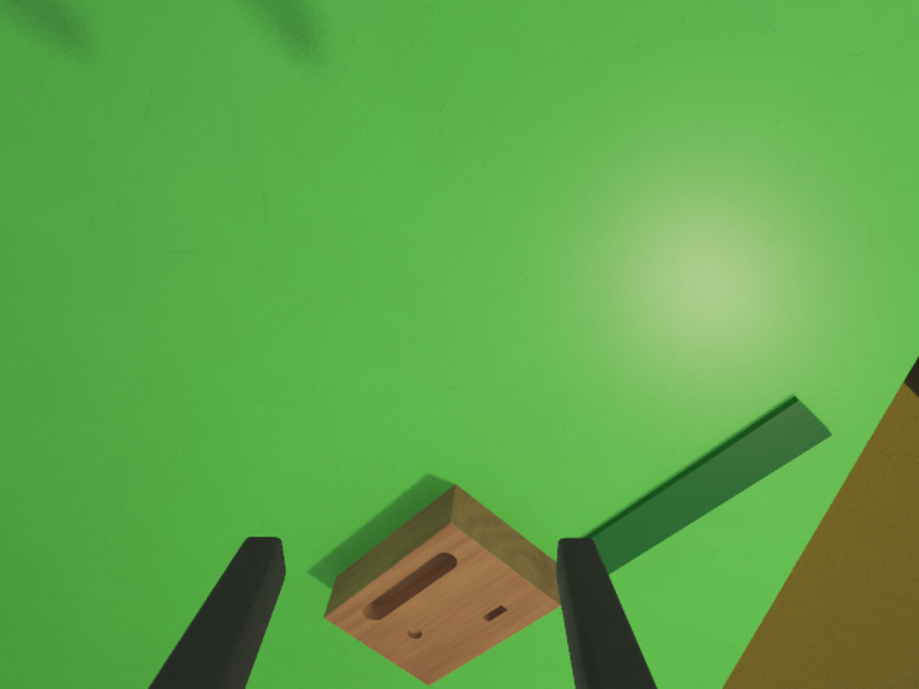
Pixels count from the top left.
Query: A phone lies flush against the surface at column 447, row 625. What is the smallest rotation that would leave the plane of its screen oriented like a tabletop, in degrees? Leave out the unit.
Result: 0
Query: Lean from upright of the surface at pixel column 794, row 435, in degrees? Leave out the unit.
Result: 90
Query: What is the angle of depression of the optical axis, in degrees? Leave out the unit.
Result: 61
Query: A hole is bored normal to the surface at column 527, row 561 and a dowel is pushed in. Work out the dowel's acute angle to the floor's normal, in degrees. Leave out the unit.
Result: 90
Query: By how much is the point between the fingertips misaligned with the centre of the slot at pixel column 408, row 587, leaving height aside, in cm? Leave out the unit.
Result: 15.9
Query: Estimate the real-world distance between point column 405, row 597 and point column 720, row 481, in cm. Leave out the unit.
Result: 16.2
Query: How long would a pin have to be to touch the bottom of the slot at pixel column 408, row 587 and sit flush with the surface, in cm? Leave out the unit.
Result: 1.0
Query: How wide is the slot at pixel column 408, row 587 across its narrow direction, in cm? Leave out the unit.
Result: 1.2
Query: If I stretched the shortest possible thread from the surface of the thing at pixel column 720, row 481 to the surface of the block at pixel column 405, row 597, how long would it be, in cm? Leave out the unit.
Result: 0.6
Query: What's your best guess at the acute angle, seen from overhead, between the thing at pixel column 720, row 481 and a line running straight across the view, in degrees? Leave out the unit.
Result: 48
